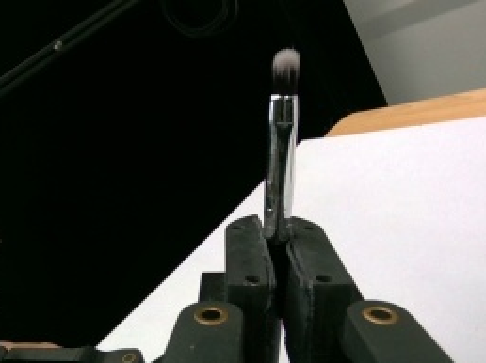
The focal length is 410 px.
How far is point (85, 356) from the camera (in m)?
0.153
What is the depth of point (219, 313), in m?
0.073
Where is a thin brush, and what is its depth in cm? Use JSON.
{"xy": [283, 106], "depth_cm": 9.0}
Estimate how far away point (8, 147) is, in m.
1.086
